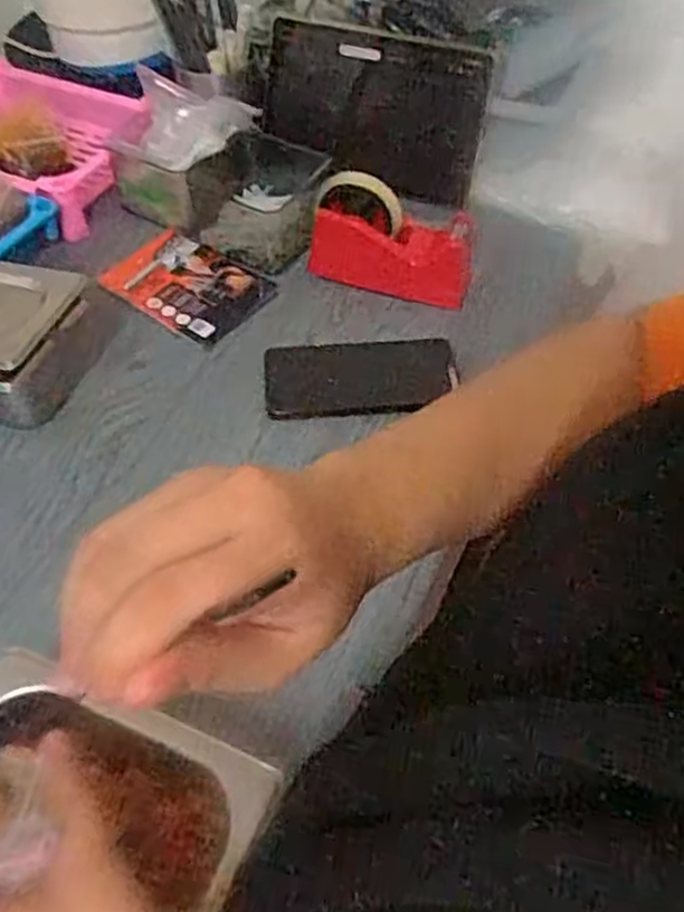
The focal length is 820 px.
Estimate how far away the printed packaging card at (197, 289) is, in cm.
80.9
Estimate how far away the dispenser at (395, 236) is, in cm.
77.6
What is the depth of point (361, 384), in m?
0.72
